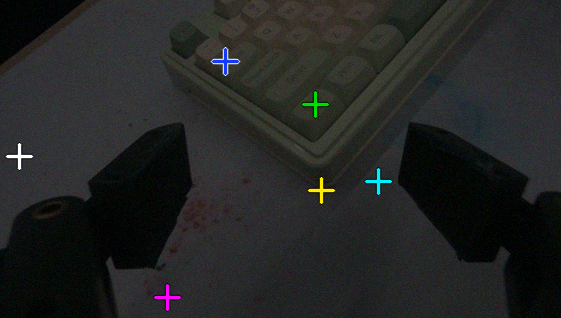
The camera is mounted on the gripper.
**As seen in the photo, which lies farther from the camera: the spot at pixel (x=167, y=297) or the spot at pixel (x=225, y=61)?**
spot at pixel (x=225, y=61)

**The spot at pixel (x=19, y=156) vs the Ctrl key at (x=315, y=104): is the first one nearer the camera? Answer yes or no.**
no

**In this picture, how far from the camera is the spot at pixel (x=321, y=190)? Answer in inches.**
5.4

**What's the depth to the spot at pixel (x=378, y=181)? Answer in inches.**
5.2

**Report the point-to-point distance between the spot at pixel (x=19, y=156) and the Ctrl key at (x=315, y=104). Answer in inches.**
9.7

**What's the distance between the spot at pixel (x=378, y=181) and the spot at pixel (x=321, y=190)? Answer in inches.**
1.0

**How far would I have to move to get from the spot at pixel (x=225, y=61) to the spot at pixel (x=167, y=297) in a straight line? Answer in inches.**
4.8

